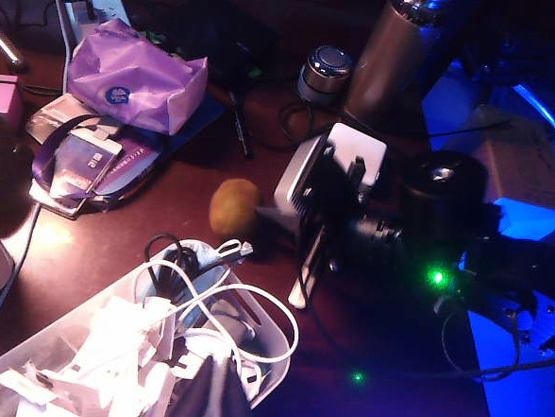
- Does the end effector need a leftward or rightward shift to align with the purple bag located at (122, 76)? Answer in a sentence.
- With respect to the fingers, the purple bag located at (122, 76) is located on the left.
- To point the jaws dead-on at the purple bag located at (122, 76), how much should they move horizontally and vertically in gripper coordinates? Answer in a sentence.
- Aligning the claw with the purple bag located at (122, 76) in the gripper frame takes 15.2 cm to the left and 4.2 cm down.
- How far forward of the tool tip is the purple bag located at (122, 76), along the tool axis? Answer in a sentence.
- The remaining forward travel before the fingers are even with the purple bag located at (122, 76) is 42.1 cm.
